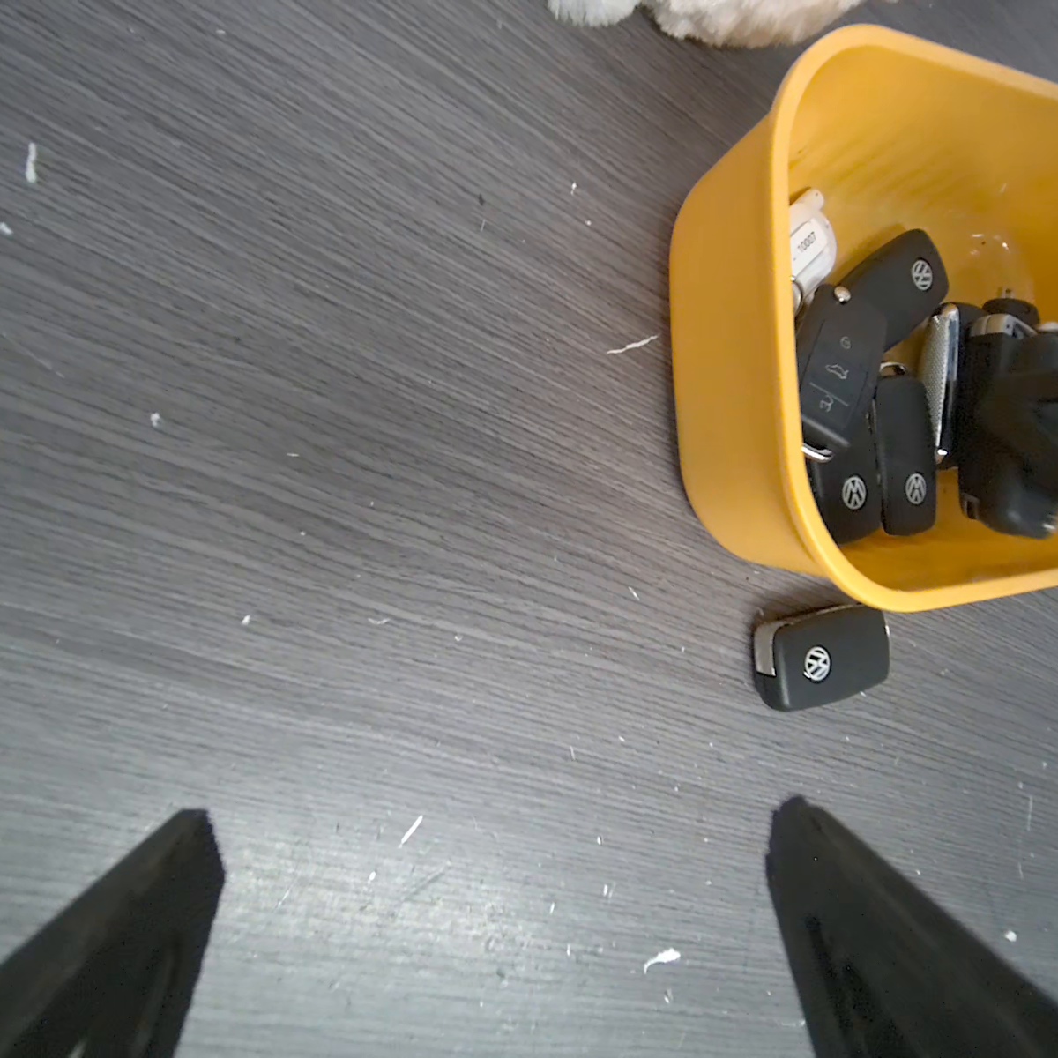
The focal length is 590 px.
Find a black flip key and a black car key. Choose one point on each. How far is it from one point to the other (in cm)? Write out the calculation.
Black flip key: pixel (898, 402), depth ≈ 24.7 cm
Black car key: pixel (822, 655), depth ≈ 22.9 cm
Gap in the image plane ≈ 10.4 cm
Depth gap = 24.7 - 22.9 = 1.8 cm
Total distance = √(gap in the image plane² + depth gap²) = √(10.4² + 1.8²) = 10.6 cm
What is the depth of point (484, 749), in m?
0.198
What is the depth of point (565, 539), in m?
0.211
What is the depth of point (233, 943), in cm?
16.9
